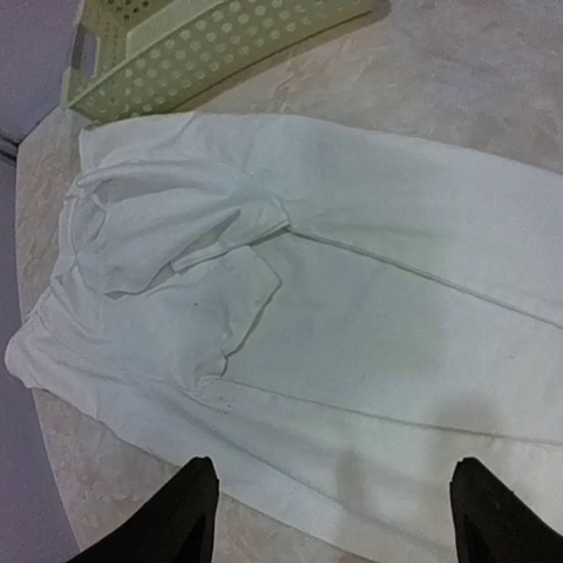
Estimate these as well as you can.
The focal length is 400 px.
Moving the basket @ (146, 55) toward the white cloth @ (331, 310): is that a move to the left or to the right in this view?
Right
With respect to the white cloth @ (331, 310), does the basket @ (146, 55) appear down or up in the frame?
Up
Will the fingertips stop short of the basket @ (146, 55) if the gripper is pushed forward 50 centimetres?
No
